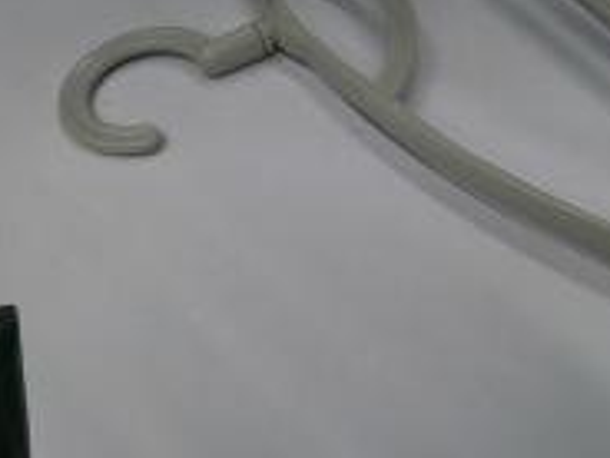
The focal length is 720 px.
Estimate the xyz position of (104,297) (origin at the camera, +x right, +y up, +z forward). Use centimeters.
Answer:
(-6.1, -2.1, 21.8)

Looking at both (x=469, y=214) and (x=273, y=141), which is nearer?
(x=469, y=214)

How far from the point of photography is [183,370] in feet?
0.655

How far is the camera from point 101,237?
0.233 meters

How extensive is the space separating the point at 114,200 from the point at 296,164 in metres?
0.063

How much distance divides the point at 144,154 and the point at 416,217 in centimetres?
9.8

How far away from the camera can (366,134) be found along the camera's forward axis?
0.834 ft

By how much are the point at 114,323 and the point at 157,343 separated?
0.016 metres

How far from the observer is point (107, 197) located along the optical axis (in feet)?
0.801

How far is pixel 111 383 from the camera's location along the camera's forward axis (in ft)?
0.652

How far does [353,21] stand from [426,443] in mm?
181

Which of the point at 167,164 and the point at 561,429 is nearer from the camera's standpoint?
the point at 561,429

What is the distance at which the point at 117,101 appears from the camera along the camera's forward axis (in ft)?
0.904

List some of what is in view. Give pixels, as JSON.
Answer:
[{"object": "flat hanger", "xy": [595, 227]}]

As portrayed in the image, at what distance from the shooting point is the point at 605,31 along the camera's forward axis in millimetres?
281

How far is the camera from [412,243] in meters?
0.222

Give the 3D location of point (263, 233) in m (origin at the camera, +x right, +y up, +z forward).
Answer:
(-0.013, -0.002, 0.229)

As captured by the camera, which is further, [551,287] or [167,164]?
[167,164]
